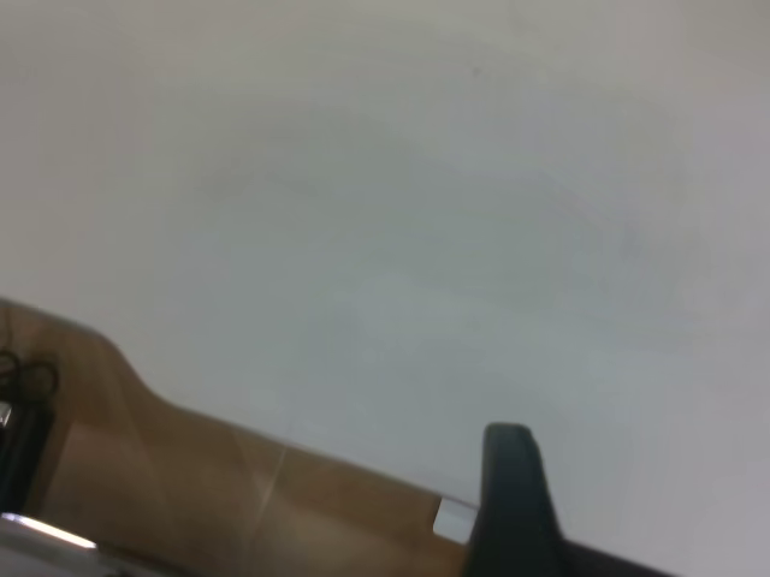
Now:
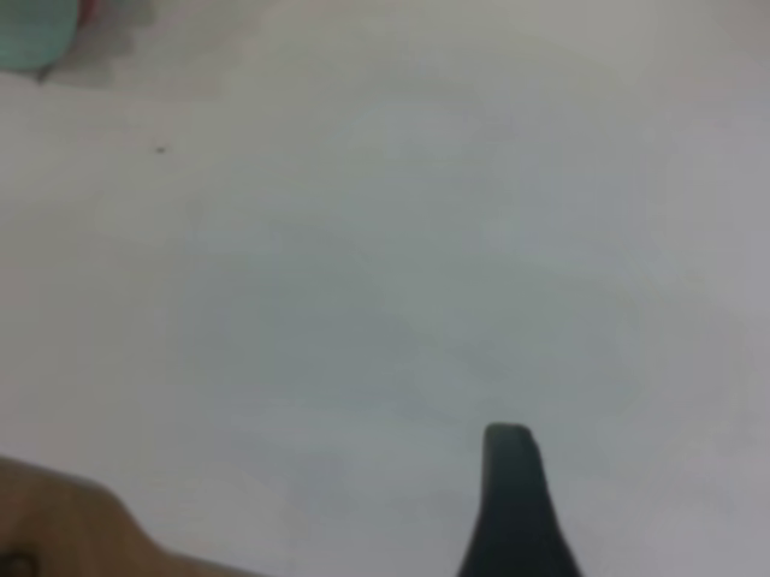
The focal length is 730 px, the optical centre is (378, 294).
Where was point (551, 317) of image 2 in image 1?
[580, 186]
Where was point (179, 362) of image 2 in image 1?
[176, 209]
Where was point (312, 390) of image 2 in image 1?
[315, 249]
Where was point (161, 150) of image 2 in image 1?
out of view
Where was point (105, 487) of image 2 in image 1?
[98, 335]
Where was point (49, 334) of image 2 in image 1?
[37, 169]
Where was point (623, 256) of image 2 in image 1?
[670, 120]
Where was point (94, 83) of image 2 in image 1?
out of view
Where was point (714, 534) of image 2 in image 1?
[719, 425]
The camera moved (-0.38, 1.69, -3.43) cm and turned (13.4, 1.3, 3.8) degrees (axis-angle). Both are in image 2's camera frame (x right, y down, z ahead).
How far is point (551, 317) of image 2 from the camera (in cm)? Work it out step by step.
Same point in image 1: (580, 186)
Lens distortion: small
Corrected for the turn = (580, 186) rotated by (-13.4, -1.3, -3.8) degrees = (559, 345)
Parallax in y = 345 − 317 = 28 px
Pixels from centre = 345 − 294 = 51 px
Depth = (focal length × move down − pixels from centre × move ahead) ÷ parallax = (730 × 1.69 − 51 × (-3.43)) ÷ 28 = (1233.7 − (-174.93)) ÷ 28 = 1408.63 ÷ 28 = 50.3 cm
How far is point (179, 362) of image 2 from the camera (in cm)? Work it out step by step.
Same point in image 1: (176, 209)
Lens distortion: small
Corrected for the turn = (176, 209) rotated by (-13.4, -1.3, -3.8) degrees = (158, 395)
Parallax in y = 395 − 362 = 33 px
Pixels from centre = 395 − 294 = 101 px
Depth = (focal length × move down − pixels from centre × move ahead) ÷ parallax = (730 × 1.69 − 101 × (-3.43)) ÷ 33 = (1233.7 − (-346.43)) ÷ 33 = 1580.13 ÷ 33 = 47.9 cm
